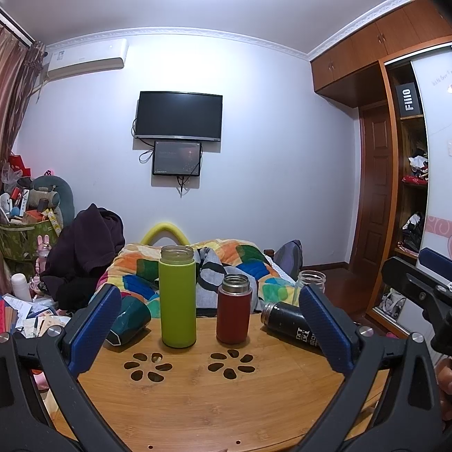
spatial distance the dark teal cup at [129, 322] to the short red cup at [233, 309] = 185 mm
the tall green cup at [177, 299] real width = 60 mm
